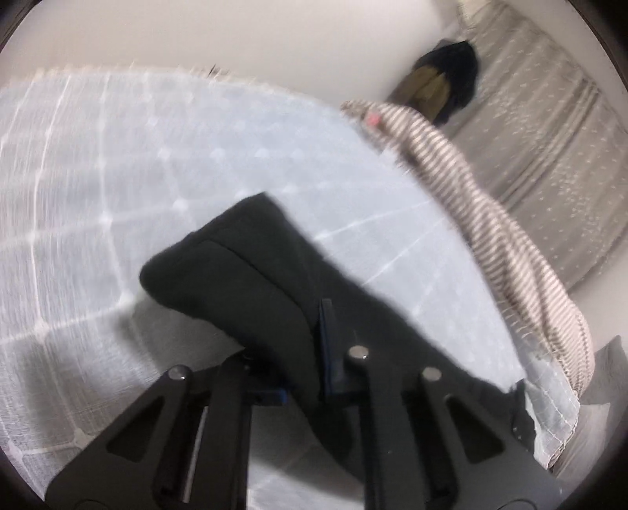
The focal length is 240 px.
Pixel 130,389 is how far from pixel 186,223, in m?
roughly 0.131 metres

Camera-to-pixel 190,223 range, in m?
roughly 0.180 metres

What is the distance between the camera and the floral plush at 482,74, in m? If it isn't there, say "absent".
absent

Can you see the pale blue checked bedspread? True or false?
true

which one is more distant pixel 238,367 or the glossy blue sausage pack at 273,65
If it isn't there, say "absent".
absent

